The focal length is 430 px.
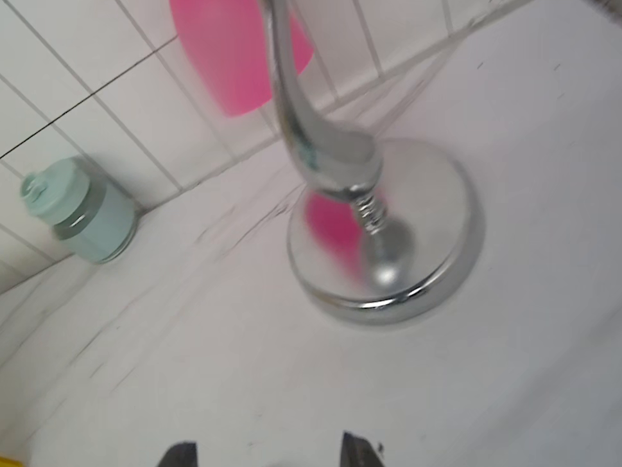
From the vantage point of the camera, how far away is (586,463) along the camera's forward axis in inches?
9.41

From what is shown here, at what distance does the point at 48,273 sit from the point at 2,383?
5.26 inches

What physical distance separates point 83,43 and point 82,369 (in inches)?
11.50

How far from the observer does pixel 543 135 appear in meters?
0.348

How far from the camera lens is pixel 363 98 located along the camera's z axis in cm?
46.5

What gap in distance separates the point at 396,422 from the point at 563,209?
175mm

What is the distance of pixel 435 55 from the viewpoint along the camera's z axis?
45.3 cm

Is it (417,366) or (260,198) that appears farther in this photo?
(260,198)

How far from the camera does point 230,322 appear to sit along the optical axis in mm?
375

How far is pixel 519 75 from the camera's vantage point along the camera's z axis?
0.390 meters

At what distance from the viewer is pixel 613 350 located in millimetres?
260

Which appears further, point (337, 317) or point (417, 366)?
point (337, 317)

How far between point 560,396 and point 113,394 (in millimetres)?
345

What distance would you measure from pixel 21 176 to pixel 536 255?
49.4 cm

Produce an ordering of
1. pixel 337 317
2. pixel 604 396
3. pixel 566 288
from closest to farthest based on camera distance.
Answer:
pixel 604 396 → pixel 566 288 → pixel 337 317

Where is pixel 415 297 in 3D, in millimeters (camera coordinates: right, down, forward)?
(68, 40, 300)

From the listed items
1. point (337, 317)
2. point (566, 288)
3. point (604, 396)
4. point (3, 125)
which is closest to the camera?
point (604, 396)

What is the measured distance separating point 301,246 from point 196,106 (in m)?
0.189

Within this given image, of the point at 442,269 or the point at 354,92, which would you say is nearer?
the point at 442,269

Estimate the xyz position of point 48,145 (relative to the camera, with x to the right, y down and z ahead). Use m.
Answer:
(-0.278, -0.087, 0.428)

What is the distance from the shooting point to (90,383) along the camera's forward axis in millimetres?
401

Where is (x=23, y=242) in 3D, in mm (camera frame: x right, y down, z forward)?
(-358, 10, 504)

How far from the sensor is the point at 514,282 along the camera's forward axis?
0.298 m
